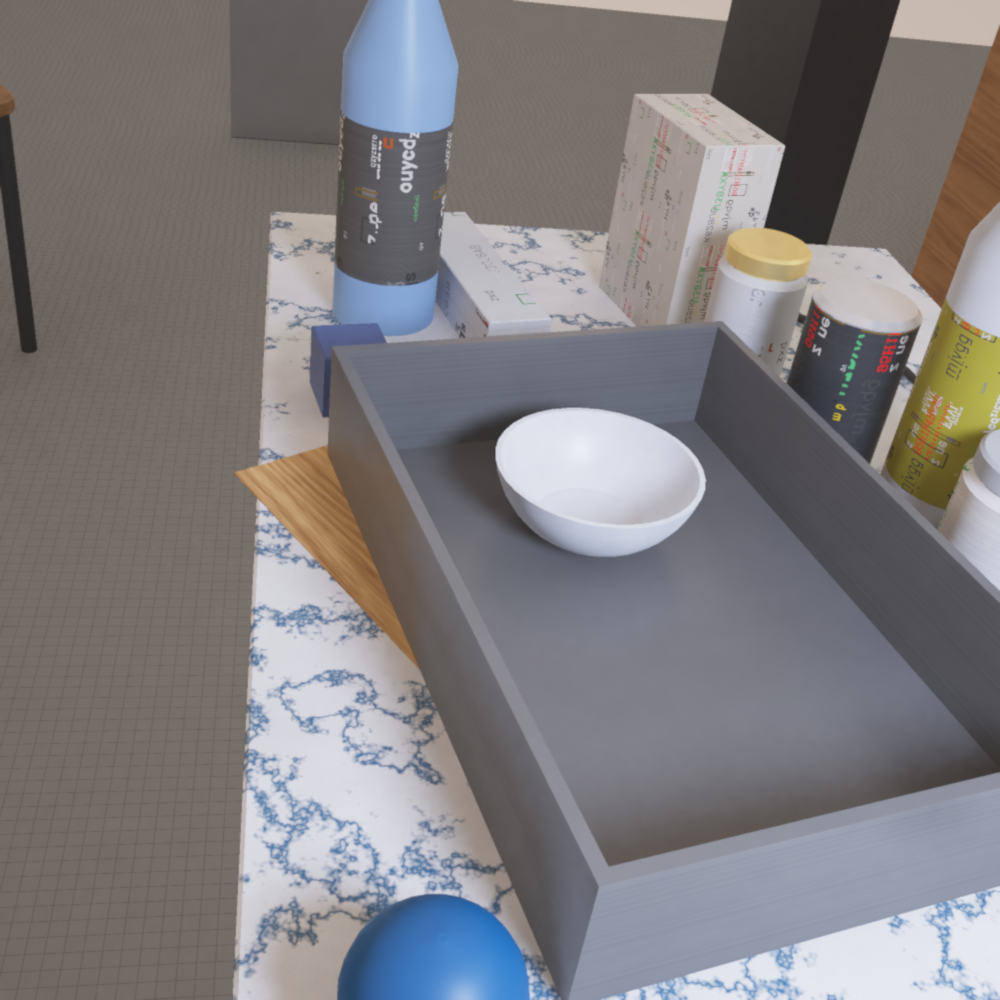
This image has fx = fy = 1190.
<question>Need depth of the bowl near (598,480) from the camera.
[a] 107.5 centimeters
[b] 72.0 centimeters</question>
<answer>b</answer>
<question>For this image, is the box near (682,203) less than 35 centimeters away from the camera?
[a] No
[b] Yes</question>
<answer>a</answer>
<question>Distance of the box near (682,203) relative to the can near (854,356)?
[a] 20.1 centimeters
[b] 9.0 centimeters
[c] 13.5 centimeters</question>
<answer>a</answer>
<question>How far off is the jar near (761,290) from whoever took this picture?
[a] 20.9 centimeters
[b] 10.8 centimeters
[c] 40.3 centimeters
[d] 77.8 centimeters</question>
<answer>d</answer>
<question>checking depth order, the spot at pixel (674,387) or the spot at pixel (239,36) nearer the camera?
[a] the spot at pixel (239,36)
[b] the spot at pixel (674,387)</question>
<answer>b</answer>
